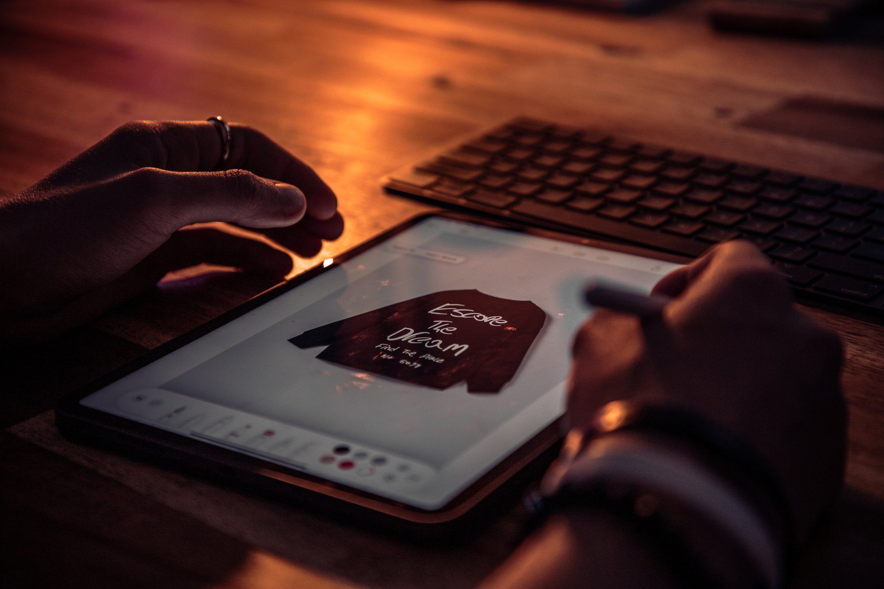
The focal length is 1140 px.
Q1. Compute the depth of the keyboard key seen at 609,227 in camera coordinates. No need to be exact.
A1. Roughly 58 centimeters.

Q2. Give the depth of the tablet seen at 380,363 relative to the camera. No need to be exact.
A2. Roughly 46 centimeters.

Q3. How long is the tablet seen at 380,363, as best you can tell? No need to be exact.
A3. Roughly 26 centimeters.

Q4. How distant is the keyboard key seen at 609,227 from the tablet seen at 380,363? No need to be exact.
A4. Roughly 18 centimeters.

